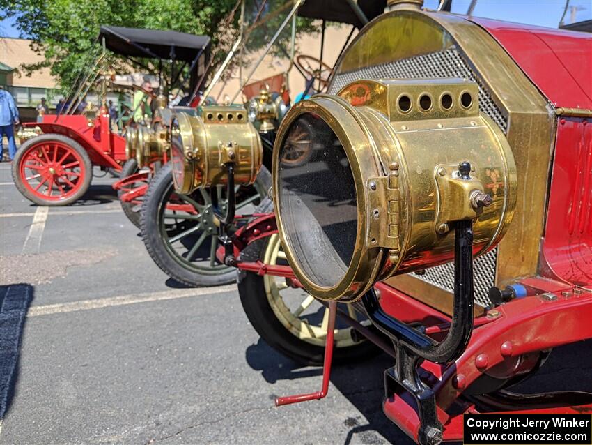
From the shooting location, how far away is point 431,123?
1.07 m

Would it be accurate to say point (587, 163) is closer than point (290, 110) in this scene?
No

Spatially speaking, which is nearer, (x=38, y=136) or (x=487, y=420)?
(x=487, y=420)

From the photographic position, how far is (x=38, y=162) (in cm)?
677

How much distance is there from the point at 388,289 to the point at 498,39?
36.9 inches

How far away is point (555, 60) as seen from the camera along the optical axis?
1.63 metres

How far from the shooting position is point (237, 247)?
2.16m

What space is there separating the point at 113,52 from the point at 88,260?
4938 millimetres

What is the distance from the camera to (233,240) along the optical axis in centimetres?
215

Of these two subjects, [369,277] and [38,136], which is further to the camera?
[38,136]

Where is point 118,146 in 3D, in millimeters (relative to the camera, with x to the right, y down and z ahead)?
(-2727, -1163, 7488)

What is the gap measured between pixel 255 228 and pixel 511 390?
1.34 m

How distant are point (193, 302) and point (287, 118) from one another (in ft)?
7.39

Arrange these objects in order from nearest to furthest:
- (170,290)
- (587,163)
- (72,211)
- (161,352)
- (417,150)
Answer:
(417,150), (587,163), (161,352), (170,290), (72,211)

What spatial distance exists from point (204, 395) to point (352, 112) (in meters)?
1.63

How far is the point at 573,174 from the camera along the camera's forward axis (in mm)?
1530

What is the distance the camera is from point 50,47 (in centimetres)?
1405

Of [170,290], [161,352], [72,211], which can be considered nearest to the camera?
[161,352]

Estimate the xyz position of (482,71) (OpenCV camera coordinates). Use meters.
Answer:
(0.57, -0.46, 1.48)

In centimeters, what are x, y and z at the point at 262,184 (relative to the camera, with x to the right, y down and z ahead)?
(-24, -28, 359)

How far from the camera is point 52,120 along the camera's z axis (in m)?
7.49

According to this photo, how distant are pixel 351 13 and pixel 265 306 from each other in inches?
121

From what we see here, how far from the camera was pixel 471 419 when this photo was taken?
4.44 feet
